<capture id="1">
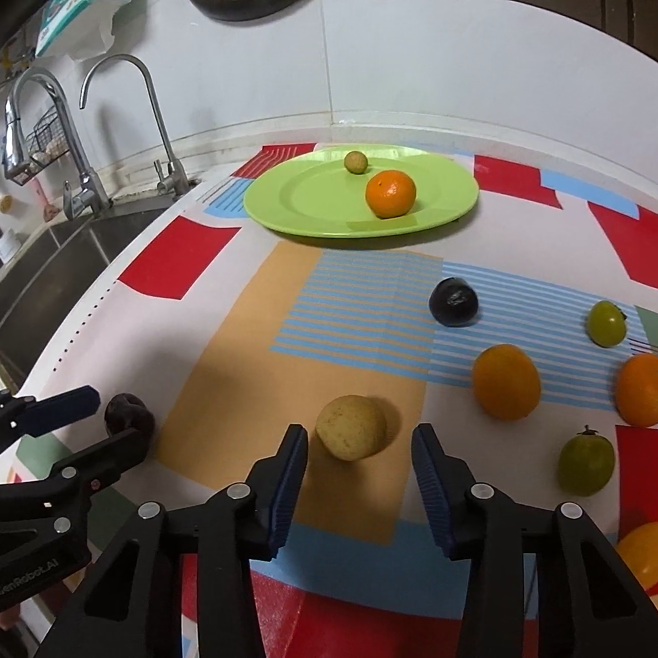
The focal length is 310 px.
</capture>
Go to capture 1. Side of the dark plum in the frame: right.
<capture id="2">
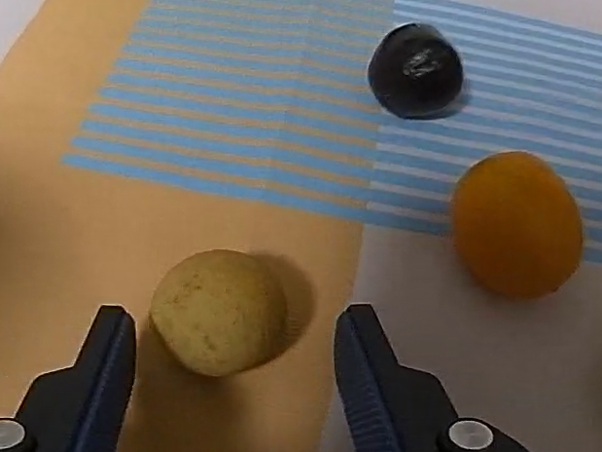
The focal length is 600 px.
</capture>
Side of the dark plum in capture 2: right.
